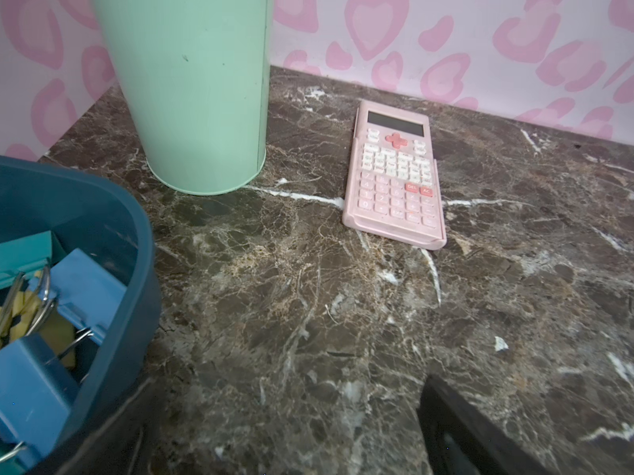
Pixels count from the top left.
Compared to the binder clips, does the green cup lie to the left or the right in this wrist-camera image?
right
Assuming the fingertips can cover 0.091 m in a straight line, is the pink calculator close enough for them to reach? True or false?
false
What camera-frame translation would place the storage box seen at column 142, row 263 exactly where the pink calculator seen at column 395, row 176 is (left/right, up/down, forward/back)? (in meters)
right 0.155; up 0.060; forward 0.121
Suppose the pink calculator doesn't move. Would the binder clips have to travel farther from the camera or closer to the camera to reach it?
farther
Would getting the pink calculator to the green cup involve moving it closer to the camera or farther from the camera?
closer
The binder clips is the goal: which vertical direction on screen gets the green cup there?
down
